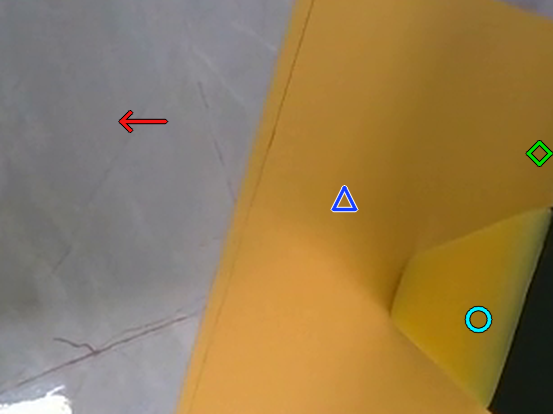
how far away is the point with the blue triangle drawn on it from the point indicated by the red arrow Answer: 56 mm
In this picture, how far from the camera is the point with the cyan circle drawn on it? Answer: 125 mm
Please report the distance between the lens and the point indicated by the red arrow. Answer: 102 mm
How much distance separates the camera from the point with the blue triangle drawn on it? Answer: 143 mm
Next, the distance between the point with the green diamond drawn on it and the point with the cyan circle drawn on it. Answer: 92 mm
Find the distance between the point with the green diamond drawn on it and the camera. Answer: 202 mm
